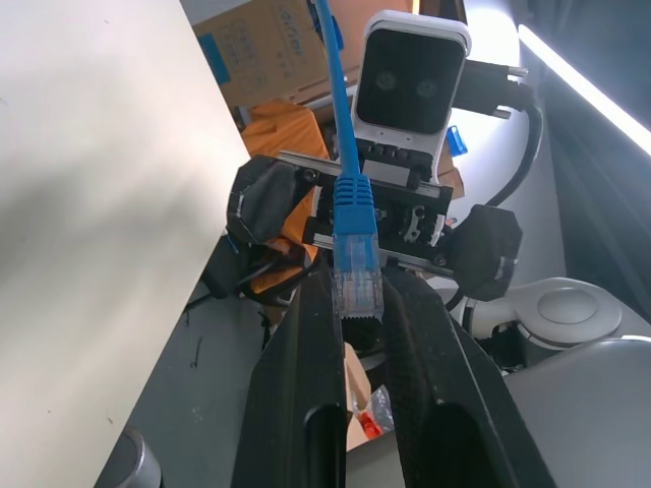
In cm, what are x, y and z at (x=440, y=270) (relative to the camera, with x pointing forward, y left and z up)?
(16.8, -4.8, -1.1)

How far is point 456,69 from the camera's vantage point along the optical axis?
156 mm

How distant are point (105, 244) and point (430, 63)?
223mm

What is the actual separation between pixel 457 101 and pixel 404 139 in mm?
28

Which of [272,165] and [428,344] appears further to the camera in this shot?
[272,165]

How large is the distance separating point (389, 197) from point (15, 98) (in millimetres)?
212

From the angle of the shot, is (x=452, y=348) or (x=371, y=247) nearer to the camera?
(x=452, y=348)

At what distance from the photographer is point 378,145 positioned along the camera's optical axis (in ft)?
0.582

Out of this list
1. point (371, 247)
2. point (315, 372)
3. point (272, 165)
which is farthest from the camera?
point (272, 165)

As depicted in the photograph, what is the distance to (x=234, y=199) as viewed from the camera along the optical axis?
0.139 meters

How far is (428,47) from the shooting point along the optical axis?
0.503 feet

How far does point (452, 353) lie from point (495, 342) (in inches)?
11.67

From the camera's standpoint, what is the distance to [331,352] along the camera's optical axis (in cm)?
6.6

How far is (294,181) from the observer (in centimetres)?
16.5

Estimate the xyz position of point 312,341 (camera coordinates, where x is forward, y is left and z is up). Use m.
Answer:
(0.068, 0.002, -0.016)

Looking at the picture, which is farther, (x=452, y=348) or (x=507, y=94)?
(x=507, y=94)

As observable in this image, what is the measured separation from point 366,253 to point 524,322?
0.260 metres

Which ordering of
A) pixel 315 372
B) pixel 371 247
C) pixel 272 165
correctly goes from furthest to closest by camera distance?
pixel 272 165 > pixel 371 247 > pixel 315 372

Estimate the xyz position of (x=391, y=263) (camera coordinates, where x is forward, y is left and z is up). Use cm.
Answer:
(17.0, -2.8, -0.8)

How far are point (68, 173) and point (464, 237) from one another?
232 mm

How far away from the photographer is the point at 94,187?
0.861ft

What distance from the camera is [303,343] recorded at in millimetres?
68

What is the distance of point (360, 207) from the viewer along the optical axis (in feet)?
0.347
